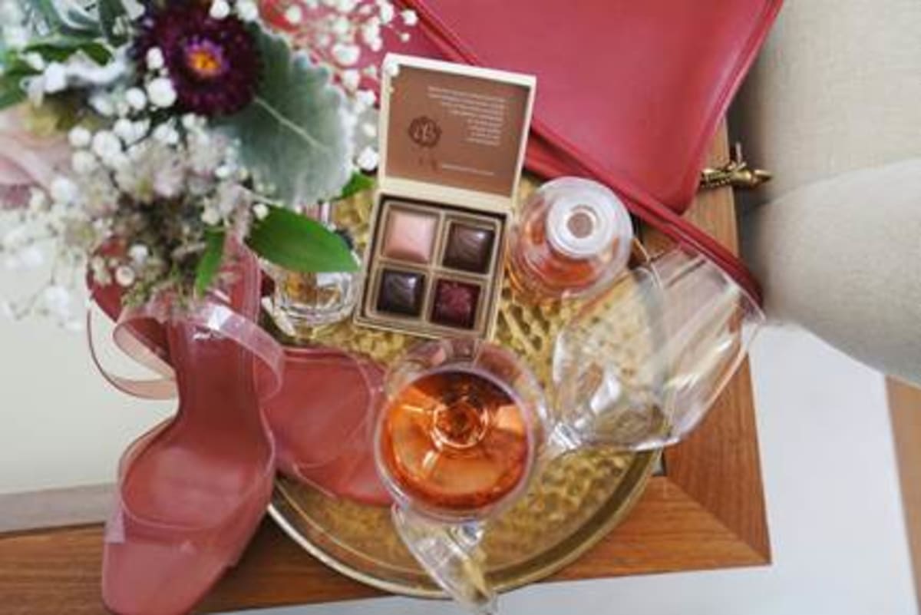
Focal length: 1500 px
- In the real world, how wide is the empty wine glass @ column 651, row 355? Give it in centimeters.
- About 9 centimeters, judging by the image.
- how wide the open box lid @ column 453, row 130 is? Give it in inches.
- 3 inches wide.
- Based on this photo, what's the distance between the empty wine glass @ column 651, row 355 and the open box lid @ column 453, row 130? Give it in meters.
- ~0.17 meters
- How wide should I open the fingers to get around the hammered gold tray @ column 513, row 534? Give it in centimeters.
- 24 centimeters or so.
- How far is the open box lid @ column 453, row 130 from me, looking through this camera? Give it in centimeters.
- 81 centimeters from the camera.
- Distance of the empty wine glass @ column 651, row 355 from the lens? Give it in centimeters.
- It's about 84 centimeters away.
